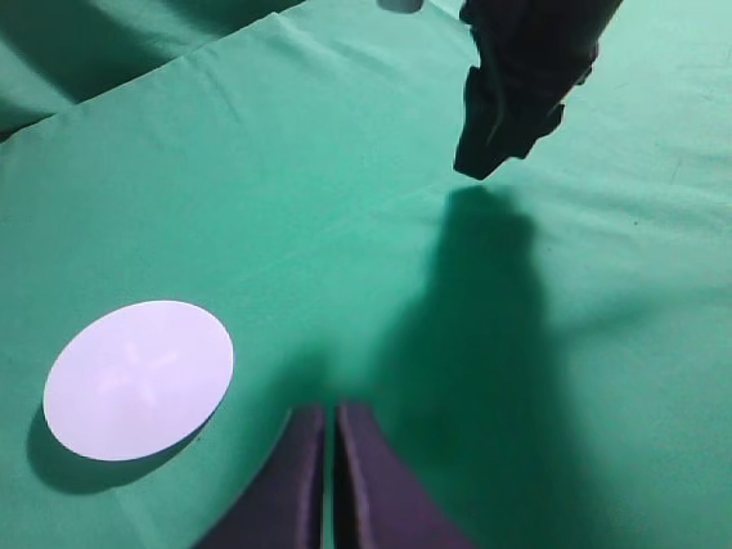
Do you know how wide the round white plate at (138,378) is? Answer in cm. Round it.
12
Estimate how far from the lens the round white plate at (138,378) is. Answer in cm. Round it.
40
